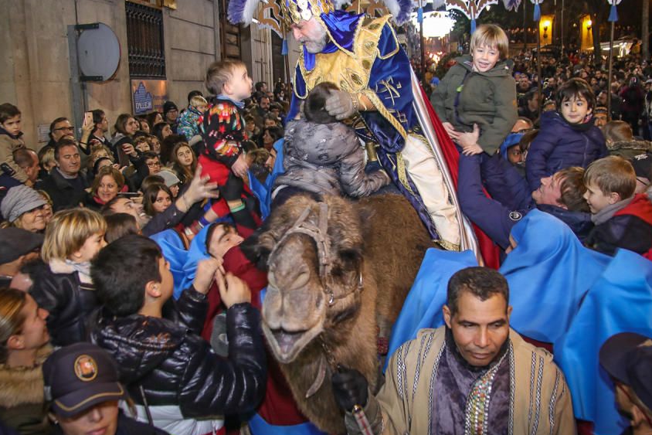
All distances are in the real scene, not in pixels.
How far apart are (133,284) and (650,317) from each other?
227 centimetres

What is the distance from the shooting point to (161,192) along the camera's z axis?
19.2 ft

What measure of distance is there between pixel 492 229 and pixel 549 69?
97.3 feet

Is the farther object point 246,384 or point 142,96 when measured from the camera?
point 142,96

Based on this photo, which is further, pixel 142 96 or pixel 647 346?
pixel 142 96

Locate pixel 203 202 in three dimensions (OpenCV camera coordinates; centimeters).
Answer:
(-102, -12, 507)

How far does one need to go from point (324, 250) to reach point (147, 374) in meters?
0.93

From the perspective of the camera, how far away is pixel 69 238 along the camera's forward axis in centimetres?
361

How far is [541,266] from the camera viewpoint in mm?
3032

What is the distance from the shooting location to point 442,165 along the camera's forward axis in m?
4.04

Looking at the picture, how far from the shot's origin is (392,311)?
3157mm

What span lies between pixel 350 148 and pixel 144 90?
1123 centimetres

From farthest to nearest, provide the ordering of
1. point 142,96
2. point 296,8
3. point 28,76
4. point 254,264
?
point 142,96
point 28,76
point 296,8
point 254,264

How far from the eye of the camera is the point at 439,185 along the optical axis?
399 cm

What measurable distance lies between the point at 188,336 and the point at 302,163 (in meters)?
1.25

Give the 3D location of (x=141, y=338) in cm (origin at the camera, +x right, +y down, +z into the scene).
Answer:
(-76, 50, 253)

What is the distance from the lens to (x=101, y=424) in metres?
2.15

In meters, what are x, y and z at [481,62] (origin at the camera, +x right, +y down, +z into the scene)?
(1.32, -1.31, 5.10)

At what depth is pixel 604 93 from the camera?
18.8m

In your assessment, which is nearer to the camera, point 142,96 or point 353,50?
point 353,50

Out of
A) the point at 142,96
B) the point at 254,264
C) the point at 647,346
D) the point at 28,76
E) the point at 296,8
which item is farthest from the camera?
the point at 142,96

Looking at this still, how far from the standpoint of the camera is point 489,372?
2426 mm

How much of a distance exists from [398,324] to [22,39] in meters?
9.04
